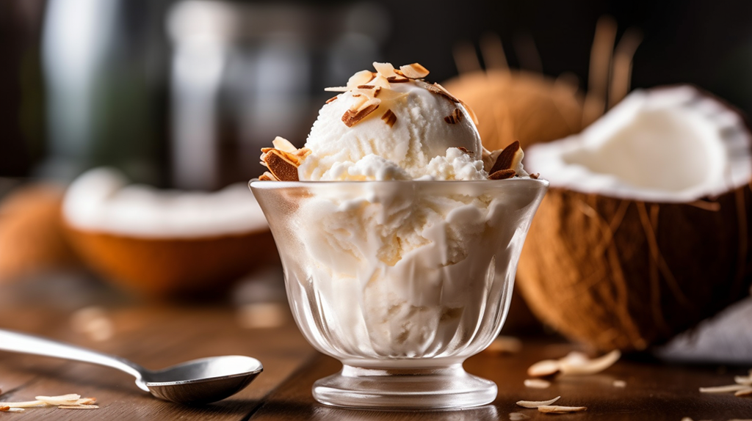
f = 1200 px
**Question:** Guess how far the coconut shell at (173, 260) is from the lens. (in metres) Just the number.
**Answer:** 0.644

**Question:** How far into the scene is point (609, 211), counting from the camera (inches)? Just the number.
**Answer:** 17.5

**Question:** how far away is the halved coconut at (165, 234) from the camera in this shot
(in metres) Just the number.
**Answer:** 0.638

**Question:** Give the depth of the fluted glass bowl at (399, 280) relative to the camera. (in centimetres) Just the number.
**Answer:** 36.2

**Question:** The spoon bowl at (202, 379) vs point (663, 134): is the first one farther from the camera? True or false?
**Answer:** false

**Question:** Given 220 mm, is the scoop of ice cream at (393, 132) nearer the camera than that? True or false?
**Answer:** false

